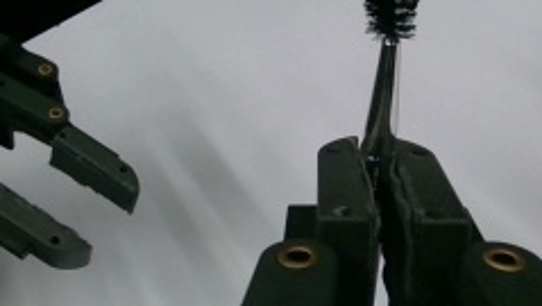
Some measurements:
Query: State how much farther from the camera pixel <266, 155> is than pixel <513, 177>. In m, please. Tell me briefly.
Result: Looks like 0.064 meters.
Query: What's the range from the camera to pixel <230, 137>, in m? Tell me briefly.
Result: Approximately 0.336 meters.
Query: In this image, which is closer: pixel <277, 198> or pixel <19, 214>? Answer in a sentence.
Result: Pixel <19, 214> sits closer.
